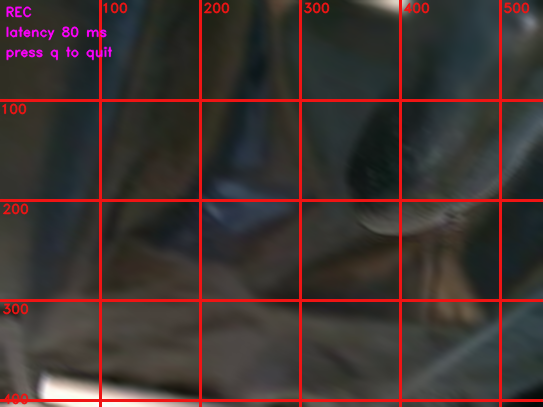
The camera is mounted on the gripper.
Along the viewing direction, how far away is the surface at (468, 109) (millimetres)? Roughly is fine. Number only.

70

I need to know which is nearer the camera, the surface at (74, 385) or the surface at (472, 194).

surface at (472, 194)

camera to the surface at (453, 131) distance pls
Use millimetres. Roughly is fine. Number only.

73

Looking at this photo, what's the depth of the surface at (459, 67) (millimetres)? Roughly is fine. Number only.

70

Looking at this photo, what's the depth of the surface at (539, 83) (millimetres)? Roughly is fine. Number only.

66

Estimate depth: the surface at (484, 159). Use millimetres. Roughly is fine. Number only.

75

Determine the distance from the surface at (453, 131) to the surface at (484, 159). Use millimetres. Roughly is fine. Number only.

5

